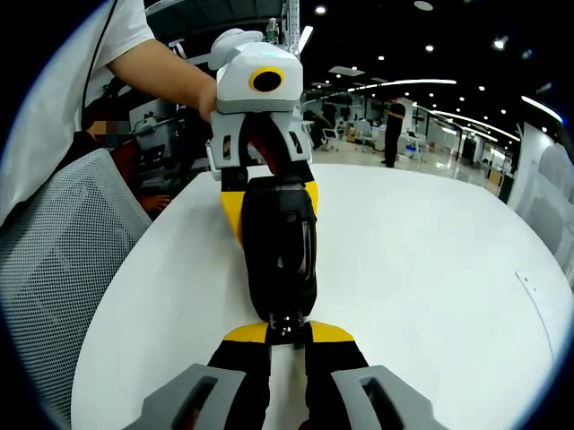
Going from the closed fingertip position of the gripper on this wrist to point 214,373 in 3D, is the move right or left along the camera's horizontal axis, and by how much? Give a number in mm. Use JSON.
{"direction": "left", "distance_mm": 31}

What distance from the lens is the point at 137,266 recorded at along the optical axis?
0.588ft

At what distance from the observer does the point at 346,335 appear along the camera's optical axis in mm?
83

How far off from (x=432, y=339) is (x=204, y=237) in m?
0.278

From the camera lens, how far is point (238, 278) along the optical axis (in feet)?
0.586

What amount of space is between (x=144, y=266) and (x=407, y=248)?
33.1 cm

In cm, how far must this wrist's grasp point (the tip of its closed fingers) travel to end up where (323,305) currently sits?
3.7

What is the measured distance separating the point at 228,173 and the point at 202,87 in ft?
0.531

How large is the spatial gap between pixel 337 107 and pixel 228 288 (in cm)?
599.8

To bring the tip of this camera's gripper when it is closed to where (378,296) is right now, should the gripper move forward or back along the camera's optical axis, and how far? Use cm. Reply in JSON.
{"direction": "forward", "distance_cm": 3.0}

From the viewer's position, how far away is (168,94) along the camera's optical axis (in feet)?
0.653

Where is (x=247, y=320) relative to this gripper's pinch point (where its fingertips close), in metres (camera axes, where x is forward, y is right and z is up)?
(0.014, -0.039, -0.014)

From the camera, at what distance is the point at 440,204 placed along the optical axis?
1.060ft

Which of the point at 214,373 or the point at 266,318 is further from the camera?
the point at 266,318

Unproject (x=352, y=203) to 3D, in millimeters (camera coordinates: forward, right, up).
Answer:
(312, 109, 40)

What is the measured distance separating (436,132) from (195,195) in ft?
20.775

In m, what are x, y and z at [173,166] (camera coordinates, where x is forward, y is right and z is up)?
(1.048, -0.770, 0.405)

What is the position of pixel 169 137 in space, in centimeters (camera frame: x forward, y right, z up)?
(97.7, -79.3, 59.5)

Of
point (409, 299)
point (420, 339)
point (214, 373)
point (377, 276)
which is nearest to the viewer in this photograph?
point (214, 373)

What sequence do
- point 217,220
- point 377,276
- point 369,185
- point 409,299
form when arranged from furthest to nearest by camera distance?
point 369,185
point 217,220
point 377,276
point 409,299

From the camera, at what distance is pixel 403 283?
0.538 ft

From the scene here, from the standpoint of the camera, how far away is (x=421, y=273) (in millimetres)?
172

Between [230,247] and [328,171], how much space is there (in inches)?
13.56

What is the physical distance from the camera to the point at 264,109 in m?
0.157

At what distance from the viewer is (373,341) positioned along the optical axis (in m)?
0.117

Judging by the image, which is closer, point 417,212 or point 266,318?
point 266,318

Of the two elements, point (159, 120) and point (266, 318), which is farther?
point (159, 120)
